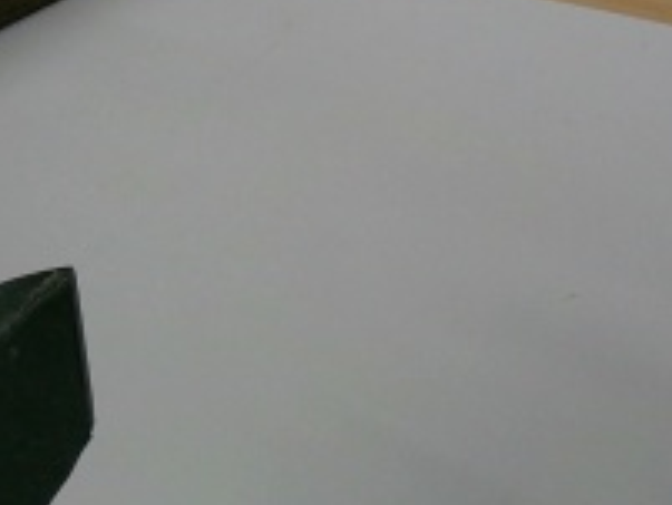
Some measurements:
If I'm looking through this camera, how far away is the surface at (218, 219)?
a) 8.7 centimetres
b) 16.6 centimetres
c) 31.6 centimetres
c)
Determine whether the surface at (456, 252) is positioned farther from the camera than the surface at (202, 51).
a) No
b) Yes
a)
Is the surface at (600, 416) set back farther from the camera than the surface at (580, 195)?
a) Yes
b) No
b)
